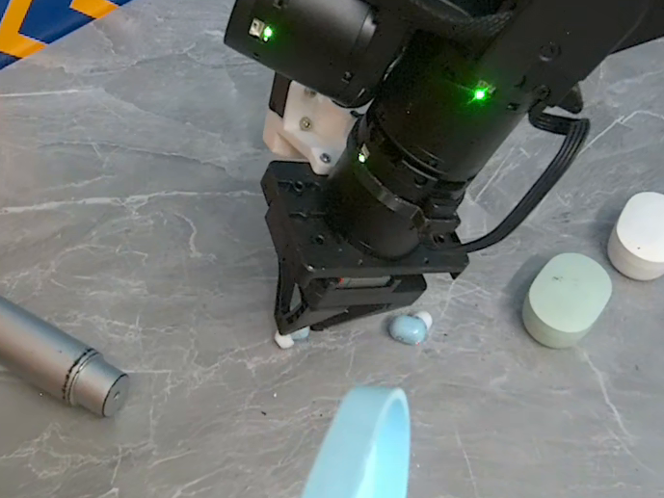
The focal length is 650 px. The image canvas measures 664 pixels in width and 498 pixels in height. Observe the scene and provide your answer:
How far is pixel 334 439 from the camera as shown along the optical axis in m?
0.108

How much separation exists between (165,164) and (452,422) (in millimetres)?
272

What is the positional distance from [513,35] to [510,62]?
11 mm

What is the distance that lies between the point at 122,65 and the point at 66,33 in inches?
4.16

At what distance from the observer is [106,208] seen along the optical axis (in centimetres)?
45.9

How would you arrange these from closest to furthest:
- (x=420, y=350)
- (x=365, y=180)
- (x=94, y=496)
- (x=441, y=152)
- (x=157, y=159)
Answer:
(x=441, y=152), (x=365, y=180), (x=94, y=496), (x=420, y=350), (x=157, y=159)

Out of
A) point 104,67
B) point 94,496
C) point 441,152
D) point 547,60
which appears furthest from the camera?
point 104,67

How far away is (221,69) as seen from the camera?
0.554 m

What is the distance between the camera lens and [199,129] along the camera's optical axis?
0.511 metres

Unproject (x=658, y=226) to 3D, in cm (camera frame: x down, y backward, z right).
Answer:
(-1.5, -43.7, 21.0)

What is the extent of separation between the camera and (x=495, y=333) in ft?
1.358

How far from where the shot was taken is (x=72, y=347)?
0.363 meters

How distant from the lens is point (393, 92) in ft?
0.891

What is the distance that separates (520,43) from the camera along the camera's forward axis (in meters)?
0.218

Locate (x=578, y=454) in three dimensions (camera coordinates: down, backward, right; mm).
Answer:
(105, -372, 134)

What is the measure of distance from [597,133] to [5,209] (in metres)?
0.452

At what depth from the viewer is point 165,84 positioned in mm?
540

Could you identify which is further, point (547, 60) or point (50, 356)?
point (50, 356)

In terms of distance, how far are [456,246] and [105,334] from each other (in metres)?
0.221

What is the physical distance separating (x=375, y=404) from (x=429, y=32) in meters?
0.155

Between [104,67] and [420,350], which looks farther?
[104,67]

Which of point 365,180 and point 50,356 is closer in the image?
point 365,180

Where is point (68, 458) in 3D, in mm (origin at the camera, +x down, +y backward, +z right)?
(108, -355, -148)
